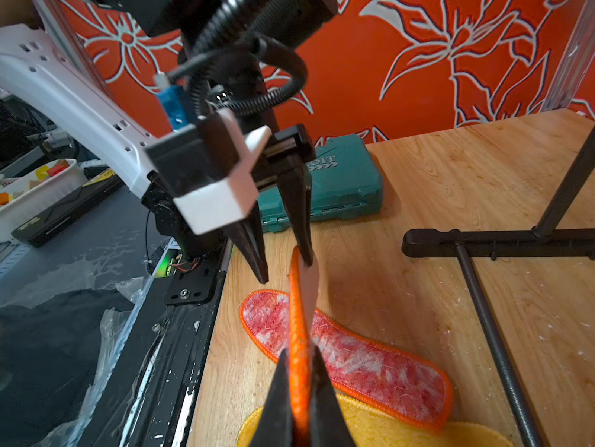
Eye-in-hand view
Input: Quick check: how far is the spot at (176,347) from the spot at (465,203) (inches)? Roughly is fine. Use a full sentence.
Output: Measured in 3D, the distance from the spot at (176,347) to the spot at (465,203) is 18 in.
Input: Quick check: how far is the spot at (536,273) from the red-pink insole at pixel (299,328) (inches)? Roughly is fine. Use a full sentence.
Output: Measured in 3D, the distance from the spot at (536,273) to the red-pink insole at pixel (299,328) is 14 in.
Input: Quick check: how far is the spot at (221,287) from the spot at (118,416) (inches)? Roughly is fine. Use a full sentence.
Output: Measured in 3D, the distance from the spot at (221,287) to the spot at (118,416) is 7 in.
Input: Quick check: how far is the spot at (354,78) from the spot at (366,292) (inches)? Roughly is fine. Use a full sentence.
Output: Measured in 3D, the distance from the spot at (354,78) to the spot at (366,292) is 18 in.
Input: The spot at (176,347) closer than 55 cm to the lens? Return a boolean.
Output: True
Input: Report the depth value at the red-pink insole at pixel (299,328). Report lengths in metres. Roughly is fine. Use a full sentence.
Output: From where the picture was taken, the red-pink insole at pixel (299,328) is about 0.10 m away.
